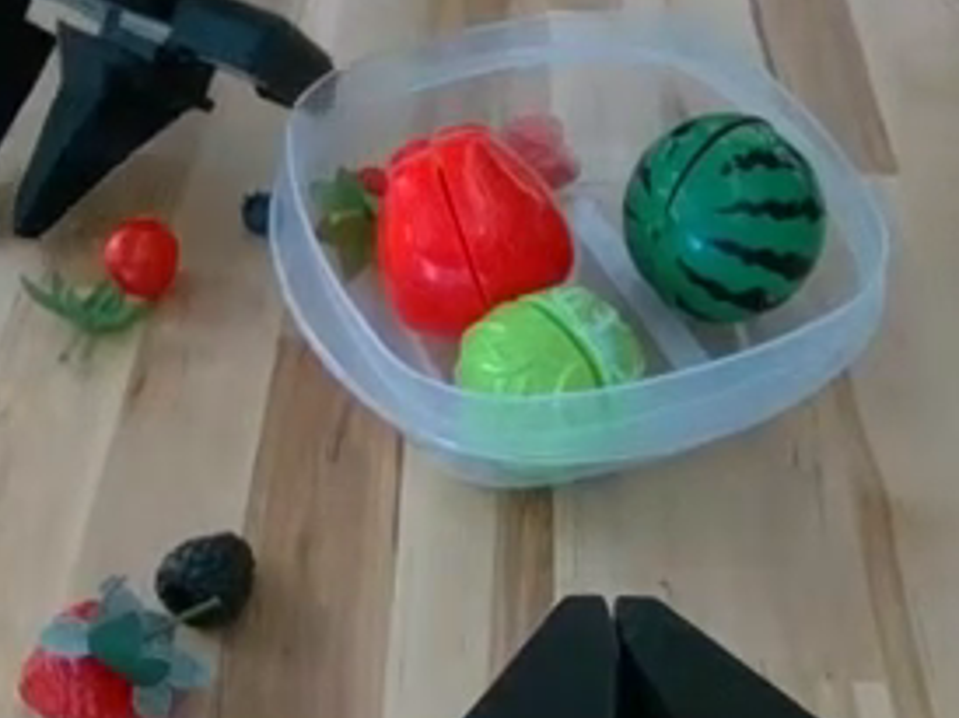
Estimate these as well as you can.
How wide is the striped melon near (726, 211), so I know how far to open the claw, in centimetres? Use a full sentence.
A grasp on the striped melon near (726, 211) requires a jaw opening of about 6.1 cm.
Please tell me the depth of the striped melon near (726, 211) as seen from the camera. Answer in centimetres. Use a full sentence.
The distance from the camera to the striped melon near (726, 211) is 31.9 cm.
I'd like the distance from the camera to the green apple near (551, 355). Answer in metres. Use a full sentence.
The camera sees the green apple near (551, 355) at a depth of 0.301 m.
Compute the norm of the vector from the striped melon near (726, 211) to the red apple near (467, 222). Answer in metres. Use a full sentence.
The distance of the striped melon near (726, 211) from the red apple near (467, 222) is about 0.074 m.
